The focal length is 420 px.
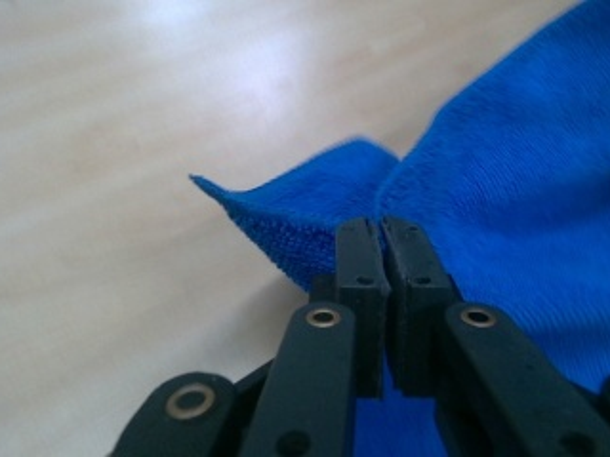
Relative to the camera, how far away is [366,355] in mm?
77

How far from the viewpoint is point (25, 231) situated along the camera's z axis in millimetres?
187

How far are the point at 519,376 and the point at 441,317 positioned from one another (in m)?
0.018

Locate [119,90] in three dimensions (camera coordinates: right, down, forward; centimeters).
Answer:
(-10.8, -8.1, 24.8)

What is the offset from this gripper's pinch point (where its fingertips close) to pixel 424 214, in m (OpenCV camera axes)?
(0.034, -0.014, 0.065)

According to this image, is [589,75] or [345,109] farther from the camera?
[345,109]

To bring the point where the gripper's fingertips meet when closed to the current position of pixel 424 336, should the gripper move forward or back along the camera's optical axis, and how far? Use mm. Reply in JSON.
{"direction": "back", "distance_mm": 35}

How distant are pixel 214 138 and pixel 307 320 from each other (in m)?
0.177

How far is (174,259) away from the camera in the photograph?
182 mm

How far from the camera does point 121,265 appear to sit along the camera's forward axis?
17.9 cm

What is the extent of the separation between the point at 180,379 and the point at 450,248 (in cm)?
14.0

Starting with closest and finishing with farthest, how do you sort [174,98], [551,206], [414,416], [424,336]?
[424,336]
[414,416]
[551,206]
[174,98]

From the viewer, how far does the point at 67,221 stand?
19.1 centimetres

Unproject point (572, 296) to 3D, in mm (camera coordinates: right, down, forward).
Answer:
(112, 28, 165)

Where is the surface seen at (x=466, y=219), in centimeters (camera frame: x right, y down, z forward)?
(7.3, -0.4, 18.2)

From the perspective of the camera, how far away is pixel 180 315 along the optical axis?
16.7 centimetres

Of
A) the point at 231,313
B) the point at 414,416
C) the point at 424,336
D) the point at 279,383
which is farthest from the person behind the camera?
the point at 231,313

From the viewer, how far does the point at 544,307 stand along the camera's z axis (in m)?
0.161

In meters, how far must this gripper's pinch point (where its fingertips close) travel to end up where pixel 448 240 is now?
0.079

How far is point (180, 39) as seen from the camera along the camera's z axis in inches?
11.15

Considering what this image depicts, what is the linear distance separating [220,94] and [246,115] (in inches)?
0.99

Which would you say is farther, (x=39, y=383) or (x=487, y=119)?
(x=487, y=119)

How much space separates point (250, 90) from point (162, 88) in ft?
0.168

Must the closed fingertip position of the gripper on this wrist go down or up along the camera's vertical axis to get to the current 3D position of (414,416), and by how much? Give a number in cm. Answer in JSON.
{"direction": "down", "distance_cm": 5.7}

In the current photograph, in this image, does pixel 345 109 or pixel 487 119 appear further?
pixel 345 109

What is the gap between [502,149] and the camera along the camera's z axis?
0.182m

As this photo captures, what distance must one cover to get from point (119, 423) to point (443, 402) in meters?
0.118
